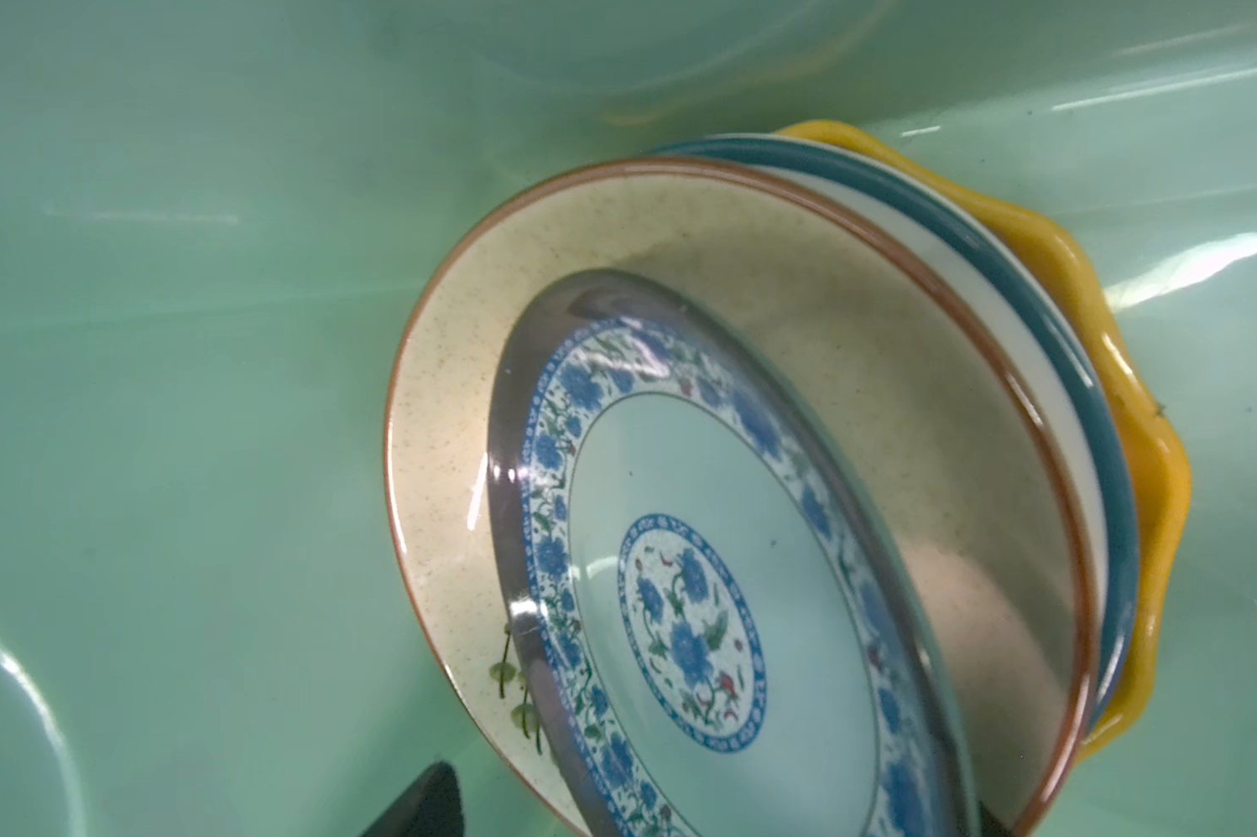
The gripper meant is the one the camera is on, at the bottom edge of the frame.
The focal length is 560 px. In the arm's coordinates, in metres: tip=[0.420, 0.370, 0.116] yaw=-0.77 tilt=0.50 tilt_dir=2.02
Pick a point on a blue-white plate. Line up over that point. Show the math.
Blue-white plate: at (699, 643)
Going straight down, the gripper lands at: (744, 666)
Gap right in the image ≈ -0.015 m
Gap up in the image ≈ -0.005 m, after correcting for the viewing angle (in raw pixels, the point is above the landing spot)
Image right, in the arm's axes = (cos(yaw), sin(yaw)) = (cos(-0.77), sin(-0.77)) = (0.718, -0.696)
Image up, in the arm's axes = (-sin(yaw), cos(yaw)) = (0.696, 0.718)
Move = gap right × image right + gap up × image up = -0.015 × (0.718, -0.696) + (-0.005) × (0.696, 0.718) = (-0.014, 0.007) m
Goal = tip + move = (0.420, 0.370) + (-0.014, 0.007) = (0.406, 0.377) m
Length of the move = √((-0.014)² + 0.007²) = 0.016 m
Lined up before moving (within 0.02 m)? 0.016 < 0.02, so yes
